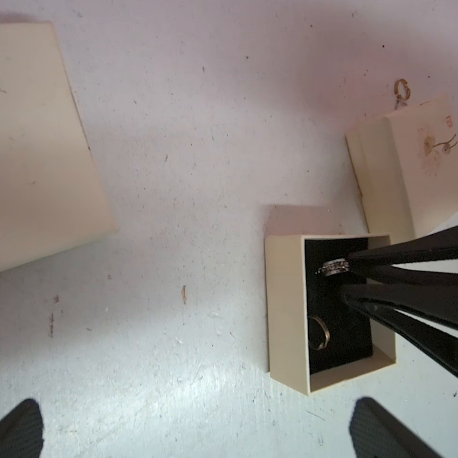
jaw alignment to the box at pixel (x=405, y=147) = Right 5.7 inches and up 1.6 inches
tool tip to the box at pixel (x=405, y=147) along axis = 6.4 inches
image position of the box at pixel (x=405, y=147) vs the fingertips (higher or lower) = Higher
